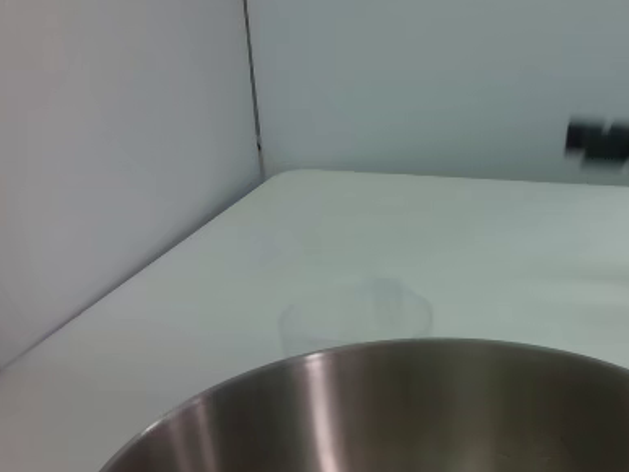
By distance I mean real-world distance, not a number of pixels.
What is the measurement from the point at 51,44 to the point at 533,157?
44.3 cm

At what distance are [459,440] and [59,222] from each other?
34.5cm

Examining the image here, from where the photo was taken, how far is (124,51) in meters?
0.699

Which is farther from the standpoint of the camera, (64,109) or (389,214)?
(389,214)

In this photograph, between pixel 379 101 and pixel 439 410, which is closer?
pixel 439 410

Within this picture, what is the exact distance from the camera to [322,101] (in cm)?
90.4

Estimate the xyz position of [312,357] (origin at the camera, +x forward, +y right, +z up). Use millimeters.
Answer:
(393, -1, -48)

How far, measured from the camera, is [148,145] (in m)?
0.741

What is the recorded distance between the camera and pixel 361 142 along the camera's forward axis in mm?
912

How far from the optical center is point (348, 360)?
1.293ft

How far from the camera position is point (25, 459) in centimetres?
50.6

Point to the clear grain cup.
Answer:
[355, 316]

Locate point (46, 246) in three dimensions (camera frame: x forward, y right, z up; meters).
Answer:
(0.634, -0.169, -0.007)

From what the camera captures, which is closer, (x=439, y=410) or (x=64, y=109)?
(x=439, y=410)

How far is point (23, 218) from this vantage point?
610 millimetres

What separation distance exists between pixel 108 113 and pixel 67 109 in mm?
47

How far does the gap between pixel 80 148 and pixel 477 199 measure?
33.4 cm

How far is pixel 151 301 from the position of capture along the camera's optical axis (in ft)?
2.222
